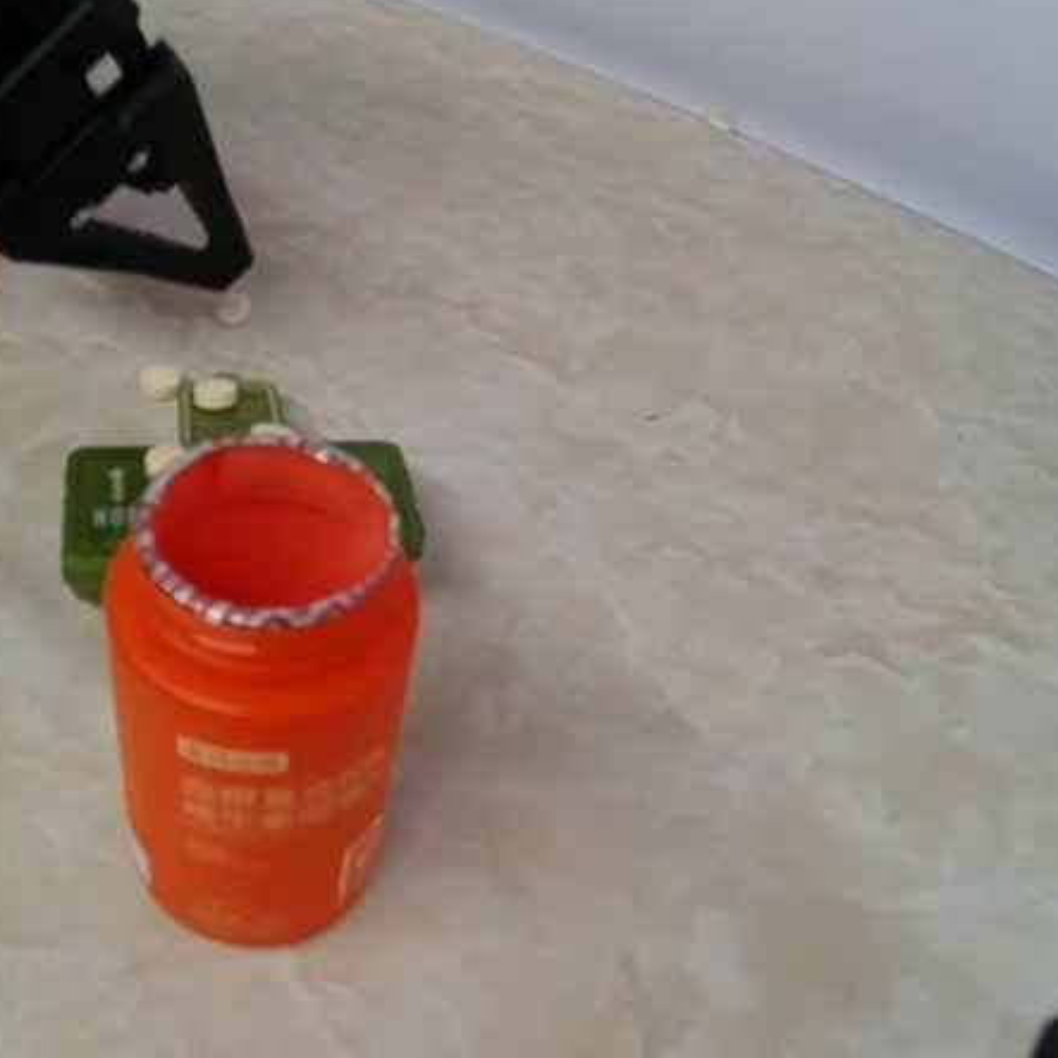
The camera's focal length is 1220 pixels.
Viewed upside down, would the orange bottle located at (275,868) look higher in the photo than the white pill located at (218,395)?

yes

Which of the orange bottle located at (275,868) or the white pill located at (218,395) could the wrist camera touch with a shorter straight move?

the orange bottle

